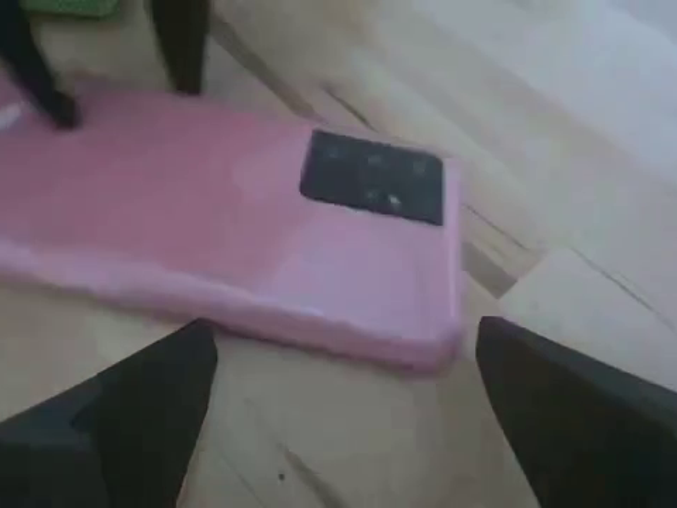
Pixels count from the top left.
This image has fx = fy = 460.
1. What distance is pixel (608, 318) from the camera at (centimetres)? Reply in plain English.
From where the picture was taken, pixel (608, 318) is about 13.3 centimetres away.
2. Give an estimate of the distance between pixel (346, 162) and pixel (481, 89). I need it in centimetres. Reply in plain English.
Between pixel (346, 162) and pixel (481, 89), the distance is 7.3 centimetres.
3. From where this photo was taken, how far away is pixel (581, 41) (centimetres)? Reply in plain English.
Looking through the camera, pixel (581, 41) is about 20.6 centimetres away.
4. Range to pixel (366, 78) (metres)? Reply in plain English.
Relative to the camera, pixel (366, 78) sits at a depth of 0.168 metres.
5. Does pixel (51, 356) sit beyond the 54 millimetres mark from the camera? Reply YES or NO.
YES
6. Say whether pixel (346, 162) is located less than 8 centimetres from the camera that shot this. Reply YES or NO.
NO
